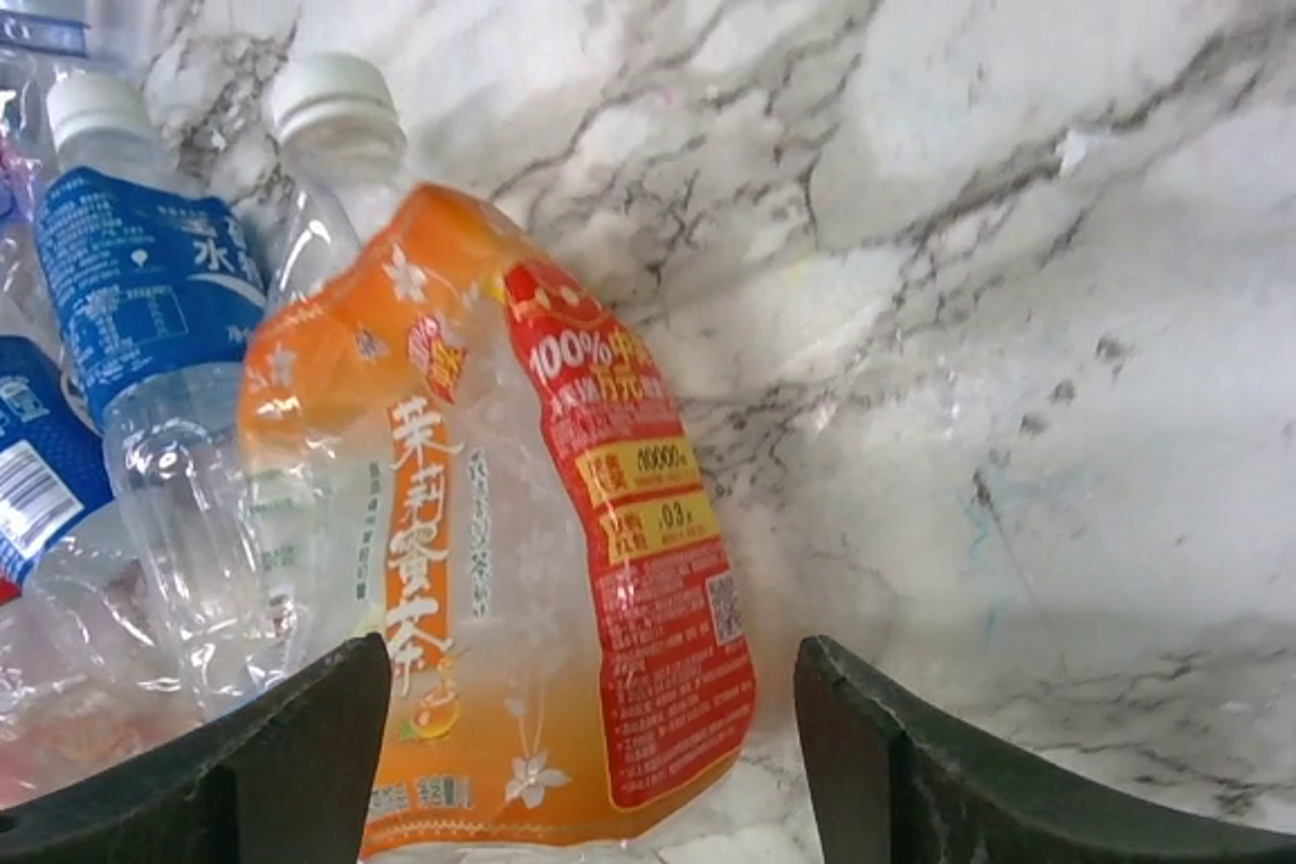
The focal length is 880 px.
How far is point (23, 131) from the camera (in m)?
0.328
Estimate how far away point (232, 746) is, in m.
0.097
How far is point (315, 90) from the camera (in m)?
0.207
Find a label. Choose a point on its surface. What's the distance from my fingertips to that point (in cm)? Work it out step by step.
Where the fingertips would meet: pixel (587, 660), depth ≈ 14.9 cm
Label: pixel (153, 279), depth ≈ 25.9 cm
Forward = object depth − fingertip depth = 25.9 − 14.9 = 11.0 cm
Right of the fingertips ≈ -13.3 cm
Down from the fingertips ≈ -9.8 cm
Total distance = √(forward² + right² + down²) = √(11.0² + (-13.3)² + (-9.8)²) = 19.8 cm
